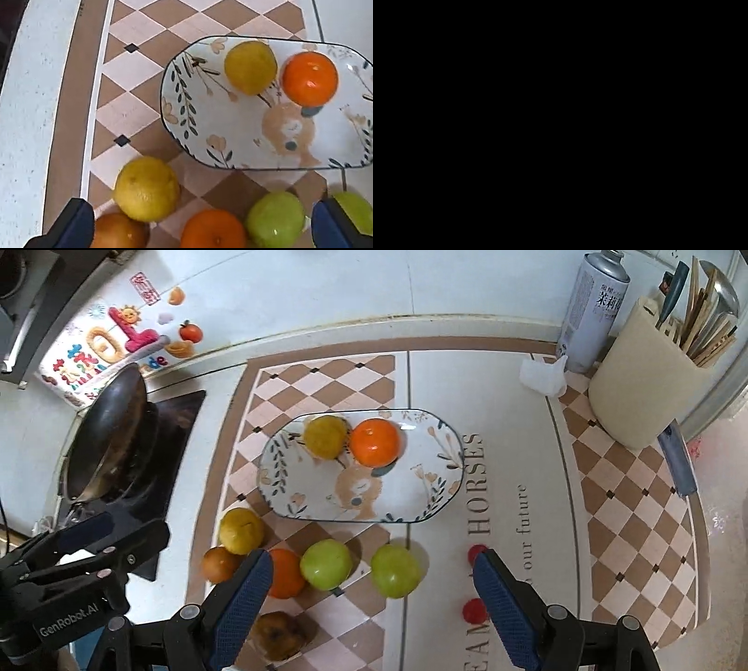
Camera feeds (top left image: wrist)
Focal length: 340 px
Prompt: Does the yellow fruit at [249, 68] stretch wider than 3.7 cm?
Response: Yes

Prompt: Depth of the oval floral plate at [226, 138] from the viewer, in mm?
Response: 362 mm

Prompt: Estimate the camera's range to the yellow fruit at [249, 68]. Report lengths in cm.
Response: 34.6 cm

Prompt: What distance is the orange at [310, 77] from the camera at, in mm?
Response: 345 mm

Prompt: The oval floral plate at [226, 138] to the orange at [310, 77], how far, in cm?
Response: 11.1 cm

